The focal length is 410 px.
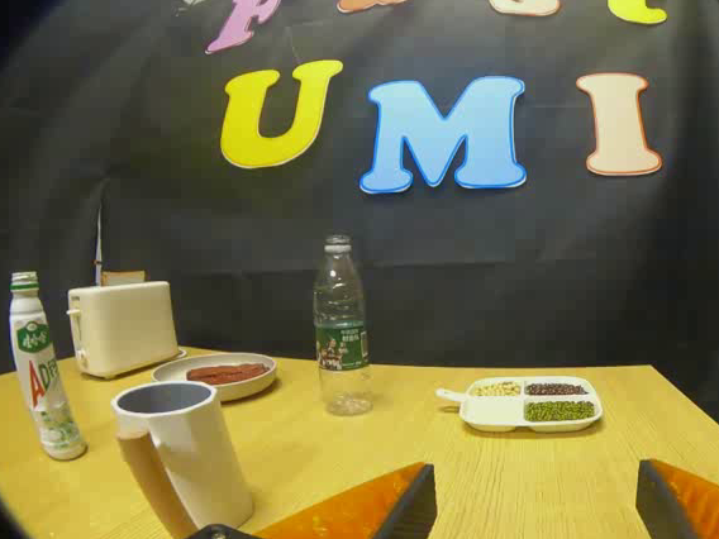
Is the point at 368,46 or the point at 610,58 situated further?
the point at 368,46

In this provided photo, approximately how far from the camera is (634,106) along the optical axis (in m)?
0.71

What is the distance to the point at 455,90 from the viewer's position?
33.03 inches

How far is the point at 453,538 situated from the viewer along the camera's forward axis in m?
0.20

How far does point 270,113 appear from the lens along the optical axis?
96.1cm

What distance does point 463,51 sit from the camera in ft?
2.76

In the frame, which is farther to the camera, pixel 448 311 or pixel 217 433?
pixel 448 311

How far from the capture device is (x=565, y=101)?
0.76m

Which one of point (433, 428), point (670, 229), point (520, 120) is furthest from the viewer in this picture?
point (520, 120)

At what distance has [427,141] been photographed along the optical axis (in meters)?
0.85

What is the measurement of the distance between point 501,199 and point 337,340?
1.692ft

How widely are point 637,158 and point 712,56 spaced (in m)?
0.40

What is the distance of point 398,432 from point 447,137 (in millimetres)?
689

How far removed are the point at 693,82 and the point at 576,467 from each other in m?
0.97

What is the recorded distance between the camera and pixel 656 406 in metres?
0.35

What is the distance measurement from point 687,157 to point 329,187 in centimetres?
78.2

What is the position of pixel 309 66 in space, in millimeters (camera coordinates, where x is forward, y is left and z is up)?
(949, 189, 574)

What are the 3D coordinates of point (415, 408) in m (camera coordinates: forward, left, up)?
(0.462, -0.057, -0.184)

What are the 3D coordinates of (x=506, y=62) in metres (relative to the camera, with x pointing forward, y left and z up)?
(0.811, -0.276, 0.555)

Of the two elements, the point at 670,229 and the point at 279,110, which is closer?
the point at 670,229

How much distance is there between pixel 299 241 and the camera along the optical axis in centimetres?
90.6

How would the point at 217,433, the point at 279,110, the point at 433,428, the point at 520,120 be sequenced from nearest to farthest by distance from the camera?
the point at 217,433, the point at 433,428, the point at 520,120, the point at 279,110

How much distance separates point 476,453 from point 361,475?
10.2 centimetres
